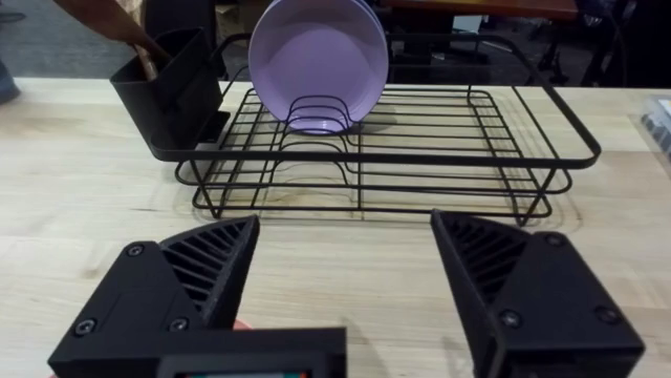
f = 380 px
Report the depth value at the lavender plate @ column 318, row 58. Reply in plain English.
Maybe 477 mm.
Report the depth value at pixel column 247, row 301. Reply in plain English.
Maybe 326 mm.
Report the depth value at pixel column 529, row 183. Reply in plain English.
Maybe 436 mm.
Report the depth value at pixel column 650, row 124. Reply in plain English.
Maybe 508 mm.
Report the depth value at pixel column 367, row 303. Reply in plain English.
Maybe 322 mm.
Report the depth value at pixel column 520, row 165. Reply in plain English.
Maybe 318 mm.
